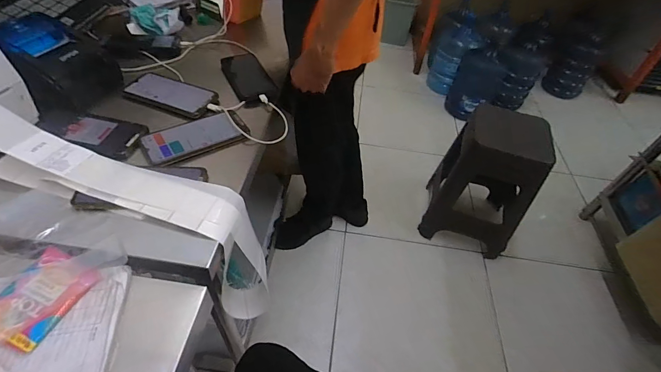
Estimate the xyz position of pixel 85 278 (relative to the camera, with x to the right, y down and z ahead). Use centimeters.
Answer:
(-30.5, 11.4, 41.9)

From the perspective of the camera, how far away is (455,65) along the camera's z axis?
2052 millimetres

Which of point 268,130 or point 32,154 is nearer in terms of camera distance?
point 32,154

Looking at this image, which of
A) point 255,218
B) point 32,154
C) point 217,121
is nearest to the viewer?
point 32,154

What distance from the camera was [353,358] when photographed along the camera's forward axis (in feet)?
3.66

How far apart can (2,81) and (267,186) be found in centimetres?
83.2

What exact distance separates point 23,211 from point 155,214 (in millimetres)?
183

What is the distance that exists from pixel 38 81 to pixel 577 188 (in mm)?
1994

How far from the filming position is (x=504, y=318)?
1288 millimetres

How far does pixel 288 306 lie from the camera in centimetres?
119.5

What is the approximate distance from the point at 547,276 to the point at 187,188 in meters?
1.38

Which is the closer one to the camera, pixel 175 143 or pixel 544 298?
pixel 175 143

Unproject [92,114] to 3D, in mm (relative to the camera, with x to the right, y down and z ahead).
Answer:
(-425, -128, 598)

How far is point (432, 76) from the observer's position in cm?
229.0

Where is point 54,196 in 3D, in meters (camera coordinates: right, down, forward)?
(-0.397, 0.015, 0.484)

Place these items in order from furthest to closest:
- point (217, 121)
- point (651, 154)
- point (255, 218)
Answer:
point (651, 154)
point (255, 218)
point (217, 121)

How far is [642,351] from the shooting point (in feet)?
3.50

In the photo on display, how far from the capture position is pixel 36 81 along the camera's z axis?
56.4cm

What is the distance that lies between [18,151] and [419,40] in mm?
2500

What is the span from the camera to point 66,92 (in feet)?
1.94

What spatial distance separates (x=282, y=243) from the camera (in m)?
1.37

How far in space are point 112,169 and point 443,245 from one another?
49.18 inches

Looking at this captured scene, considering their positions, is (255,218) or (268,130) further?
(255,218)
